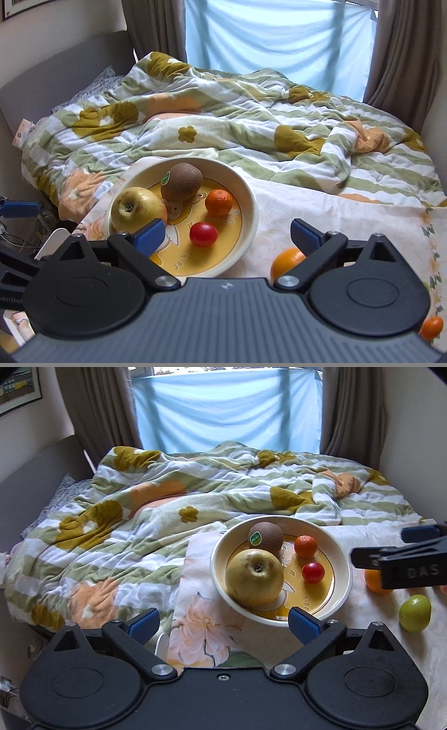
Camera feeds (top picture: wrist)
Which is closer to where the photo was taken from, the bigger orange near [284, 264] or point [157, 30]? bigger orange near [284, 264]
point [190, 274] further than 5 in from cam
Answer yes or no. yes
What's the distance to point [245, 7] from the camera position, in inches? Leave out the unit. 41.3
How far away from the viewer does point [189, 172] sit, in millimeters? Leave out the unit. 278
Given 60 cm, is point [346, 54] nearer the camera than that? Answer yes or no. no
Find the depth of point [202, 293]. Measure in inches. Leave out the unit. 2.0
